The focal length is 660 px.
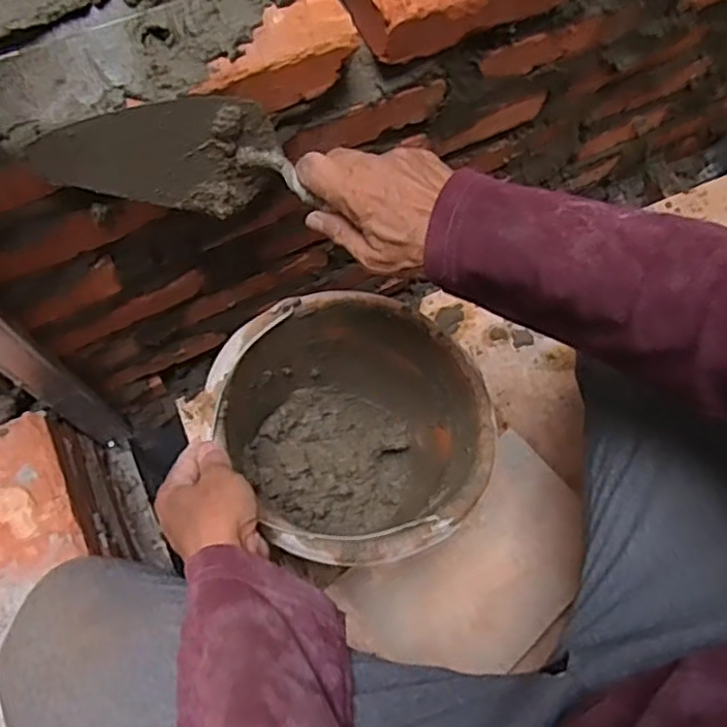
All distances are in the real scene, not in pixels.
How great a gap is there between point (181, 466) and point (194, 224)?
0.644 ft

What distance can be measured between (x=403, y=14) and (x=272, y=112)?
11.3 centimetres

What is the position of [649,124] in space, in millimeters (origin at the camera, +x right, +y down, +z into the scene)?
(357, -299, 804)

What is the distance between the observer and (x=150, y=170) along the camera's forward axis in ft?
1.427

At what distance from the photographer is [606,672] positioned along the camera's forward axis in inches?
16.65

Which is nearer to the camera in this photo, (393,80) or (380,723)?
(380,723)

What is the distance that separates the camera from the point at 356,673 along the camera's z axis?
44.2 centimetres

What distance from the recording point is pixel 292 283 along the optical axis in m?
0.726

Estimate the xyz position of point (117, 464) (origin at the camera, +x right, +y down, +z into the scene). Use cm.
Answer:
(-28.6, 11.5, 78.8)

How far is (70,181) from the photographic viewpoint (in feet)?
1.354

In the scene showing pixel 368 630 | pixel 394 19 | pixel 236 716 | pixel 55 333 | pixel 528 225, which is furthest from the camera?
pixel 368 630

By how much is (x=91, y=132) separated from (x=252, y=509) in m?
0.263

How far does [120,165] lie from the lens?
1.385ft

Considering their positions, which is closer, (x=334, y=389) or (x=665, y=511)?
(x=665, y=511)

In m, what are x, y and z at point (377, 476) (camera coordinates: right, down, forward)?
(0.015, 0.118, 0.722)

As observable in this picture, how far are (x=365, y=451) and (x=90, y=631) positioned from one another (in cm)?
33.6

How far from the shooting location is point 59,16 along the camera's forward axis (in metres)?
0.383

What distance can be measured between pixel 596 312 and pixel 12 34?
0.377 metres

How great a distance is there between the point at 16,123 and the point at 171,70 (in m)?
0.097

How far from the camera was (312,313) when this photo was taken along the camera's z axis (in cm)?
63.0

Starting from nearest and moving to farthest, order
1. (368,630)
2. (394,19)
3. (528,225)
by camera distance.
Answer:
(528,225), (394,19), (368,630)

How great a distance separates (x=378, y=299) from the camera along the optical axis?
0.638 meters

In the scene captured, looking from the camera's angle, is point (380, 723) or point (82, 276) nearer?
point (380, 723)
